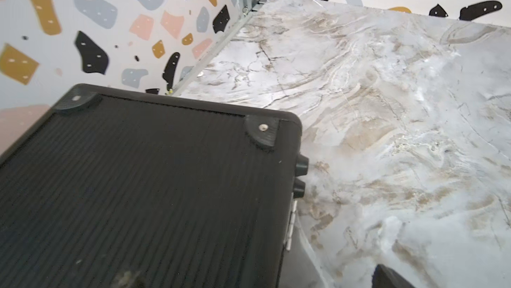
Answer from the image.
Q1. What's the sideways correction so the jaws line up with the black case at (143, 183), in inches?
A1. 2.7 in left, approximately.

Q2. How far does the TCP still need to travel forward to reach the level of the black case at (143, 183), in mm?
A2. About 55 mm, forward only.

